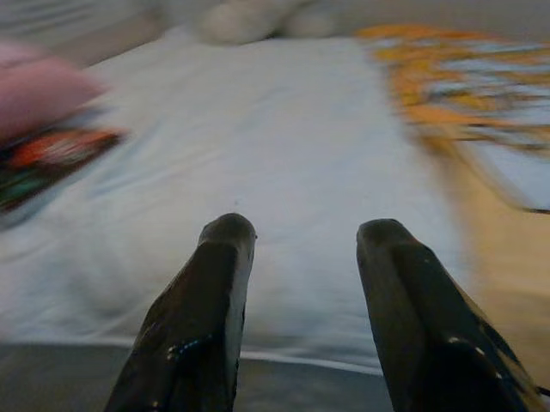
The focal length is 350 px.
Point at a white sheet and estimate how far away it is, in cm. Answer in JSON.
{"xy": [259, 146], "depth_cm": 52.8}
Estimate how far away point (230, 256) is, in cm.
7.4
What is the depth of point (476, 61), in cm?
94.2
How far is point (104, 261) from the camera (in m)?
0.364
